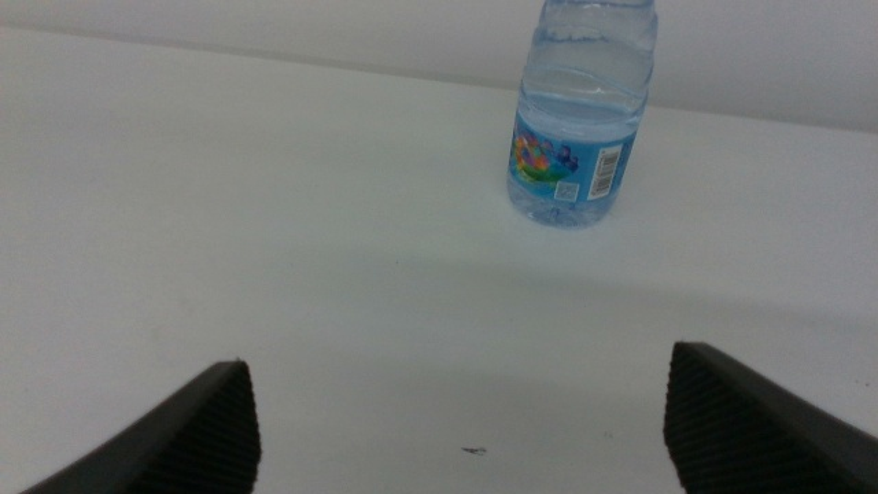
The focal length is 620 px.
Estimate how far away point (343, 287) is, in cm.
33.1
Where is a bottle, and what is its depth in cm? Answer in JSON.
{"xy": [583, 115], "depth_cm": 33.5}
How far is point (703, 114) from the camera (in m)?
0.507
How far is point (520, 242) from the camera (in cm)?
36.9
